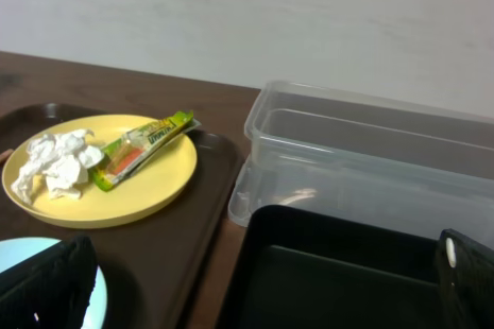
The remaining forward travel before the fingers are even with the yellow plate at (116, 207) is 191 millimetres.
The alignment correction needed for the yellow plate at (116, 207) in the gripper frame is 134 millimetres left and 122 millimetres down.
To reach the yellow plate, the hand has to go left.
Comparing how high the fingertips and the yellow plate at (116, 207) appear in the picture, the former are lower.
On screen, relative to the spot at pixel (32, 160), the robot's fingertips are lower.
